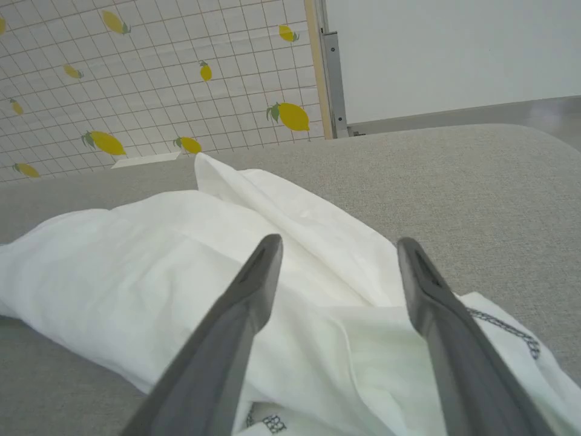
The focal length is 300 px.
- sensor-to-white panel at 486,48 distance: 85 centimetres
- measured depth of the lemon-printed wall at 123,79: 86 centimetres
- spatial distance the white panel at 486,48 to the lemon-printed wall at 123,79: 108 centimetres
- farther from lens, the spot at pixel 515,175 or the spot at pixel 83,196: The spot at pixel 83,196
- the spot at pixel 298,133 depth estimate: 91 centimetres
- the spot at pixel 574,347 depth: 14 centimetres
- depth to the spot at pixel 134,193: 37 centimetres
